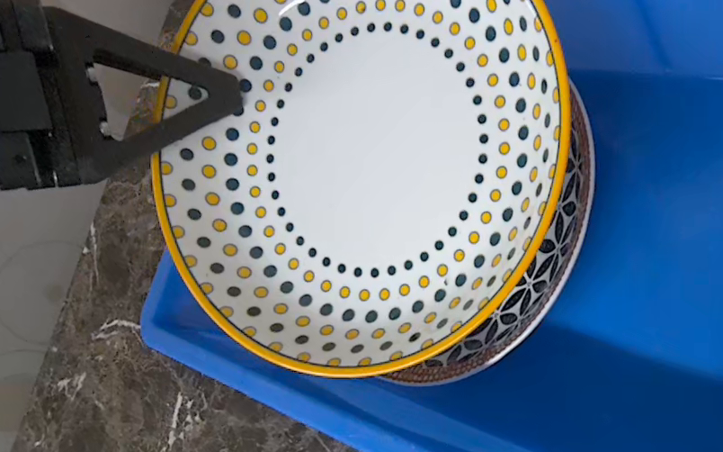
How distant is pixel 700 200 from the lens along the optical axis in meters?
0.287

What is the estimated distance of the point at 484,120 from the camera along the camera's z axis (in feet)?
0.955

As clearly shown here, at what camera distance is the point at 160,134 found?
32.4 cm

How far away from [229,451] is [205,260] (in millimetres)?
213

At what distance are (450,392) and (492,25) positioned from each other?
194 millimetres

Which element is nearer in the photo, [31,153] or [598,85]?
[31,153]

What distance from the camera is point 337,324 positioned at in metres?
0.306

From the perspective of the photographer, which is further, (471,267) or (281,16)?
(281,16)

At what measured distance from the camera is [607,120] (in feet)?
1.114

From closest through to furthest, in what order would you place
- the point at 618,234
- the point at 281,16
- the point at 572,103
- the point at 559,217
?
the point at 559,217 < the point at 572,103 < the point at 618,234 < the point at 281,16

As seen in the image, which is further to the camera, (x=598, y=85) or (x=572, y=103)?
(x=598, y=85)

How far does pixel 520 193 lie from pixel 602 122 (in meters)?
0.107

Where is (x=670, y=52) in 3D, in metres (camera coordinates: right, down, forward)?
(0.165, -0.088, 0.302)

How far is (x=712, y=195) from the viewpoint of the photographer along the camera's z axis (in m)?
0.283

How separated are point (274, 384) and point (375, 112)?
138 millimetres

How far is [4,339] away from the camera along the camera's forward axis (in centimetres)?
73.5

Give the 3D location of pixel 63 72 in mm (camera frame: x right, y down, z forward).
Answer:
(-114, -57, 301)

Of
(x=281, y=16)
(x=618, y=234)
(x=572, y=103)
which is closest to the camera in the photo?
(x=572, y=103)

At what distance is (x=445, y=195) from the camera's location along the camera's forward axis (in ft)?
0.971

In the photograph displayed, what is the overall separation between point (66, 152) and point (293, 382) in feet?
0.447

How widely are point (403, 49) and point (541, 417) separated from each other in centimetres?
19.4

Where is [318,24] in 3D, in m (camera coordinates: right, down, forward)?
(-0.016, -0.094, 0.336)

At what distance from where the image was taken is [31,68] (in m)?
0.279
